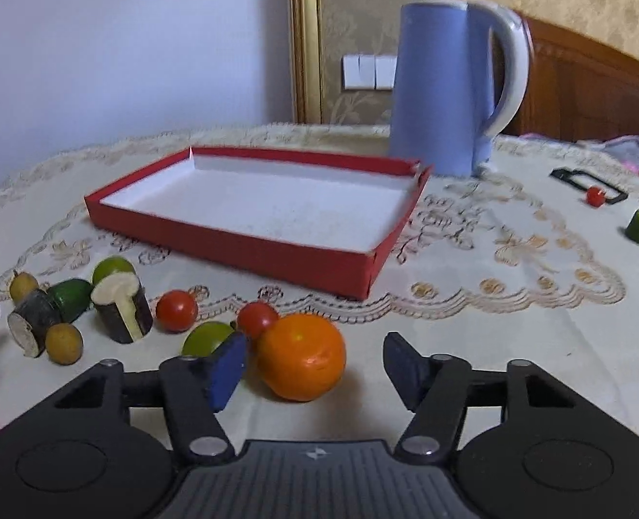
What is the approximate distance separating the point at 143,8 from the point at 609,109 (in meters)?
1.60

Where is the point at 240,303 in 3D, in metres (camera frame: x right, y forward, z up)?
(-0.052, 0.235, -0.029)

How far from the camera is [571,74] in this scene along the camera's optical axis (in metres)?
0.88

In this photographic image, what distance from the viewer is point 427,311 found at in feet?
0.73

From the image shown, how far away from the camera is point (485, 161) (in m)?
0.43

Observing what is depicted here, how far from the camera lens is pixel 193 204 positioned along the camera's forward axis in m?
0.37

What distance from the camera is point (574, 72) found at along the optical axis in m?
0.88

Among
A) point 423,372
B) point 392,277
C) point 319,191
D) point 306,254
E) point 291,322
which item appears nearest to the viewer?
point 423,372

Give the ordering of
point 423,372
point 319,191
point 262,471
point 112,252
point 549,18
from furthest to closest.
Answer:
1. point 549,18
2. point 319,191
3. point 112,252
4. point 423,372
5. point 262,471

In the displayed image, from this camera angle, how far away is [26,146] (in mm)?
871

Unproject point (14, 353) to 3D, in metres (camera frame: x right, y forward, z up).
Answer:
(-0.213, 0.180, -0.068)

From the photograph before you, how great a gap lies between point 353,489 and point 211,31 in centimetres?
107.7

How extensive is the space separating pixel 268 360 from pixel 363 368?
5.4 cm

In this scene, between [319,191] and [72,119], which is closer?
[319,191]

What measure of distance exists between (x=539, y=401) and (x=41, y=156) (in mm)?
1332

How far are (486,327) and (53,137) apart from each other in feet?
4.10

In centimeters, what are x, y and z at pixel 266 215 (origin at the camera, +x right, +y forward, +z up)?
(-5.1, 34.1, 4.2)

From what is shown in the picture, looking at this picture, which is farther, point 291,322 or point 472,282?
point 472,282

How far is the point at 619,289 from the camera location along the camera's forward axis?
0.735ft

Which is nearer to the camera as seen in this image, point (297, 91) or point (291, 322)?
point (291, 322)

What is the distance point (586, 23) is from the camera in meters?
0.85

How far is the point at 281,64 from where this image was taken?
912 millimetres

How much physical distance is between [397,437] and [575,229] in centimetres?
30.4
